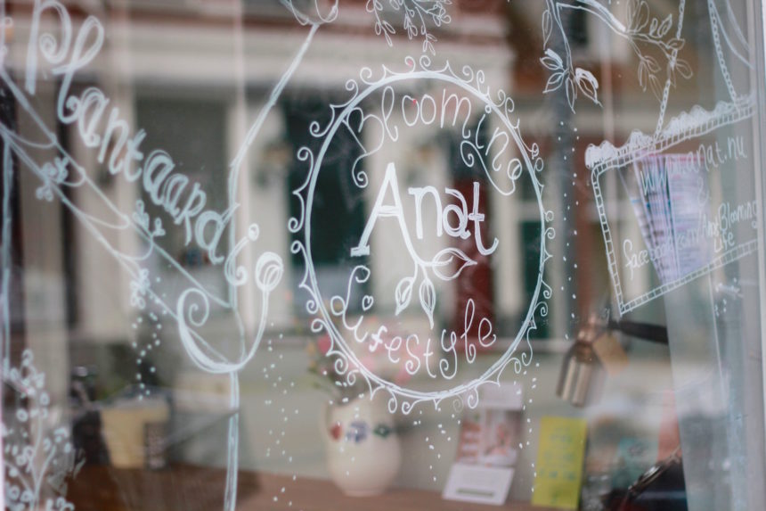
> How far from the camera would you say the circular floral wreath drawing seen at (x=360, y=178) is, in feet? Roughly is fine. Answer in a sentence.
Its depth is about 6 feet.
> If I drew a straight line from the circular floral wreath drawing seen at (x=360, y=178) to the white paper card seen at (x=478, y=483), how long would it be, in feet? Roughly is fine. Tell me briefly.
roughly 2 feet
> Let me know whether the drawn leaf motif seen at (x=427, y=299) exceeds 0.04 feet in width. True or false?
True.
